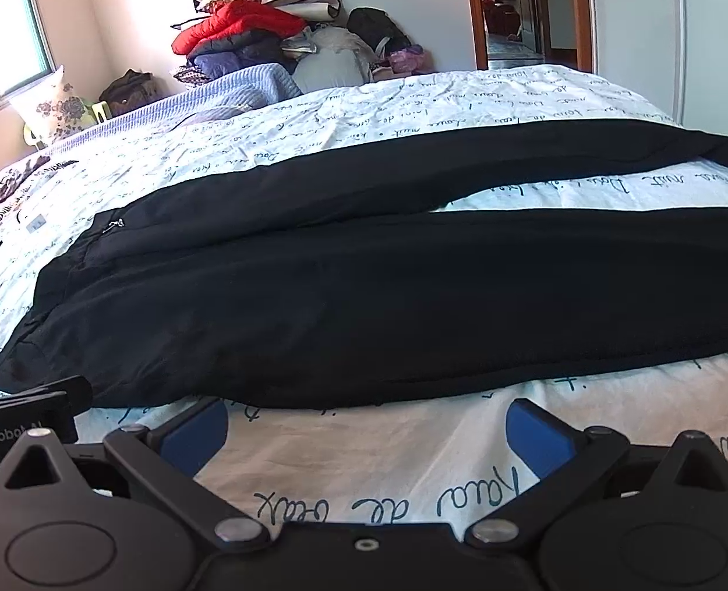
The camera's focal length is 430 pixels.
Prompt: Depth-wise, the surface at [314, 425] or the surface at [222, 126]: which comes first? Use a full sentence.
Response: Depth-wise, of the surface at [314, 425] and the surface at [222, 126], the nearer is the surface at [314, 425].

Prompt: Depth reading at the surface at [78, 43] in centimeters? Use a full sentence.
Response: Looking through the camera, the surface at [78, 43] is about 224.0 centimeters away.

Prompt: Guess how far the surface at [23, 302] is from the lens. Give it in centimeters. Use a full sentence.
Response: From the viewpoint of this photo, the surface at [23, 302] is 38.2 centimeters away.

